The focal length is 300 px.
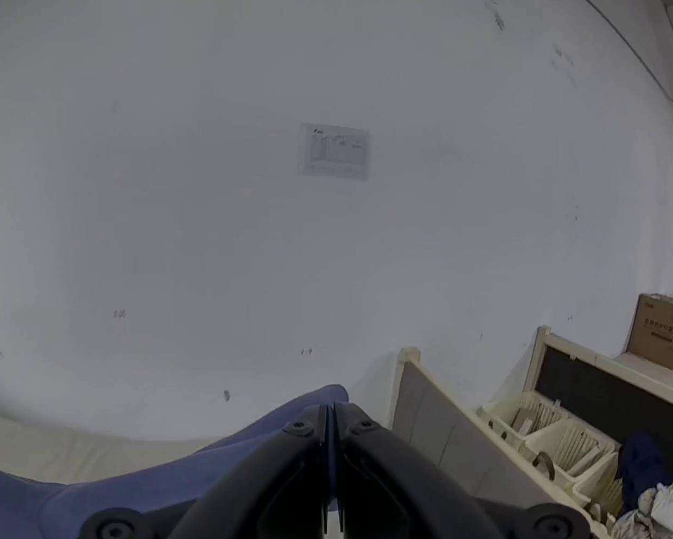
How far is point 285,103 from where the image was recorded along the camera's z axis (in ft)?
2.676

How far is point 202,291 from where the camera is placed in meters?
0.845

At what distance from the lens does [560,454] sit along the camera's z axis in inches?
40.46

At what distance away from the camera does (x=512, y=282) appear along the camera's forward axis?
115.2cm

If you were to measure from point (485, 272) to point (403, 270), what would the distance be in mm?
371

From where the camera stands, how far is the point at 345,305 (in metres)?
0.967

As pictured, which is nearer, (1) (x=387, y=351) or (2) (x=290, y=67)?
(2) (x=290, y=67)

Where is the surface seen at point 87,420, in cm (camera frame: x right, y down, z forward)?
(-90.9, 54.4, 77.2)

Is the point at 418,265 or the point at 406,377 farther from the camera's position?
the point at 418,265

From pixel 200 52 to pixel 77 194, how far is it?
1.861 ft

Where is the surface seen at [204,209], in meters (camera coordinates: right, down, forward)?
(-0.377, -0.173, 0.811)

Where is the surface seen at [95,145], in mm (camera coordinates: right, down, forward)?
(-727, -376, 682)

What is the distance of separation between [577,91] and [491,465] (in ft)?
5.941

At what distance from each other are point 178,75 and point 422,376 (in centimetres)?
116.5

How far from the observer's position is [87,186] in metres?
0.697

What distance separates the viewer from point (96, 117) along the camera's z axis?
2.181 ft

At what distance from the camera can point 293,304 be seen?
36.30 inches

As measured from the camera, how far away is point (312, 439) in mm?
80

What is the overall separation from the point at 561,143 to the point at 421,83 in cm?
82.4

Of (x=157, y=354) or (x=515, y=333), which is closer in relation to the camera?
(x=157, y=354)

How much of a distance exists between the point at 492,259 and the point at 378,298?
19.96 inches
